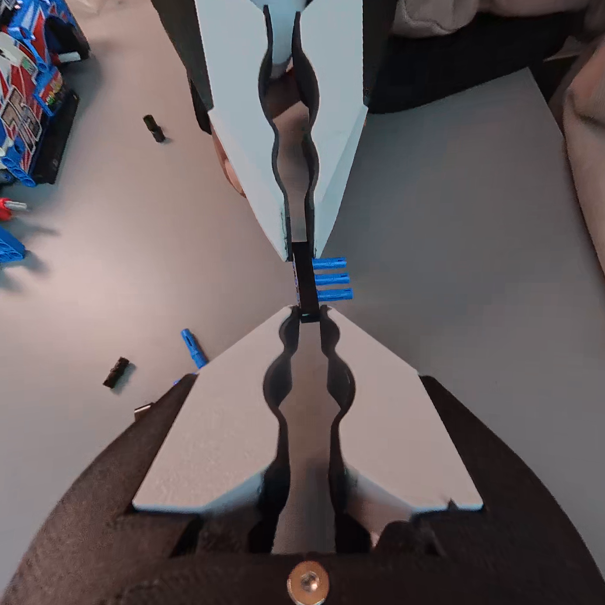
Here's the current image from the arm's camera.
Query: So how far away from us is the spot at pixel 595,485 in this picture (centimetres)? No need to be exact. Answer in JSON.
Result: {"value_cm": 13}
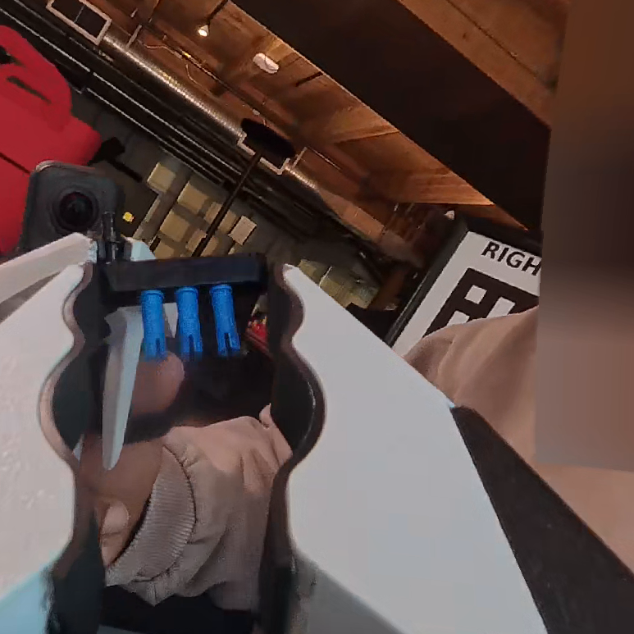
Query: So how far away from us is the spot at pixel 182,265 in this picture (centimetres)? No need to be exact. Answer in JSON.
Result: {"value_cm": 14}
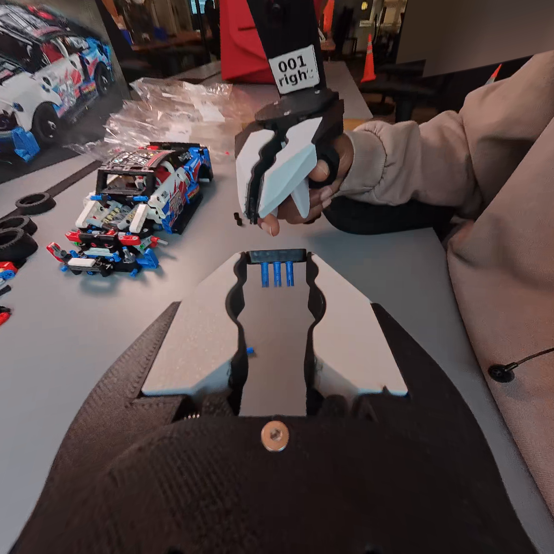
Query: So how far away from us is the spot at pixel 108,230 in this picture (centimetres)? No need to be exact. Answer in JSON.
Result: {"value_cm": 27}
